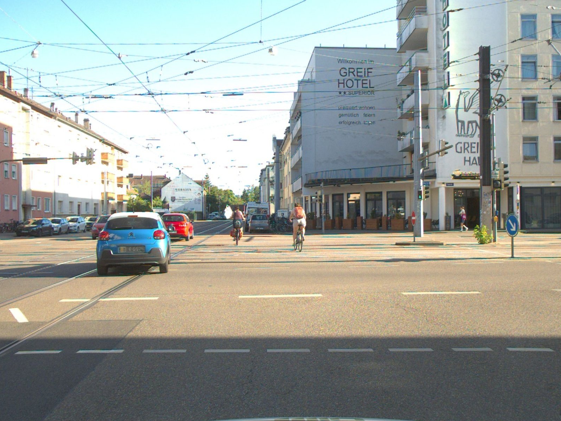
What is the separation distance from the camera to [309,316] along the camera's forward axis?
26.3 feet

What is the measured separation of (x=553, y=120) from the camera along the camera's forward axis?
4058cm

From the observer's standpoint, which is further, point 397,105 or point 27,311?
point 397,105

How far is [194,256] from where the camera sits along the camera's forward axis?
19.0 meters

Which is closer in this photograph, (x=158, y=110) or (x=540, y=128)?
(x=158, y=110)

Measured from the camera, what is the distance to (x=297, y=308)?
867 centimetres

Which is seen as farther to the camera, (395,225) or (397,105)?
(397,105)

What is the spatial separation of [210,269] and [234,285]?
2.99 m

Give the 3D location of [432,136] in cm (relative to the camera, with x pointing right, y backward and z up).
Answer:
(1164, -4305, 541)

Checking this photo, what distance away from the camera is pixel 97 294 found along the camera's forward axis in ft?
34.1

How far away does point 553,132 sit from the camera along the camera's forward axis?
4054 cm

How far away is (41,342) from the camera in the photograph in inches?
258

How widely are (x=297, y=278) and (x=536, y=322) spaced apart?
5.84 m

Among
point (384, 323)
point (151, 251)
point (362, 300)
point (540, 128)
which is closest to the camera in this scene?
point (384, 323)

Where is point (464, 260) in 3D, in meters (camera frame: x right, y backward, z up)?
(5.24, -16.00, -1.36)

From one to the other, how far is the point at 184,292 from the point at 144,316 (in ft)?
8.25

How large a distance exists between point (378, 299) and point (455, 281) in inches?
122

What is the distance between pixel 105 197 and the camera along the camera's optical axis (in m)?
78.1

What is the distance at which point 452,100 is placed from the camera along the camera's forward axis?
134ft

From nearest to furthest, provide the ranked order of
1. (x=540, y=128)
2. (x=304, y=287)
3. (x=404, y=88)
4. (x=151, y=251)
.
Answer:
(x=304, y=287) < (x=151, y=251) < (x=540, y=128) < (x=404, y=88)

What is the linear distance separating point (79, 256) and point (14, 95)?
1516 inches

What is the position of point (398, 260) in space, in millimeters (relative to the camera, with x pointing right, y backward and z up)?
(3399, -16316, -1387)

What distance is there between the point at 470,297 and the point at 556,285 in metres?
2.59
